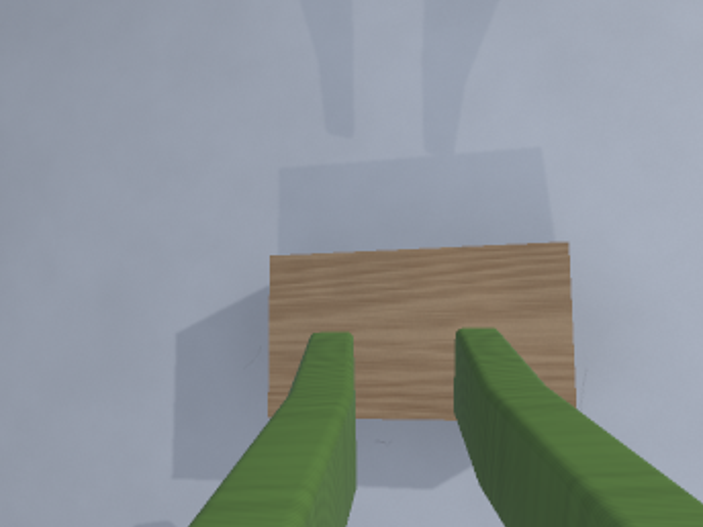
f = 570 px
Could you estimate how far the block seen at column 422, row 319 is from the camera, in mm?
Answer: 167 mm
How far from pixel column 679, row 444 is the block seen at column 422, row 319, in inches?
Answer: 3.6 in
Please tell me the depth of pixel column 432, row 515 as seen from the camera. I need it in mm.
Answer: 185 mm
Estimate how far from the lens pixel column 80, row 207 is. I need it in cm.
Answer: 23.7 cm
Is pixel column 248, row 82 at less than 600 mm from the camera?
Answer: yep
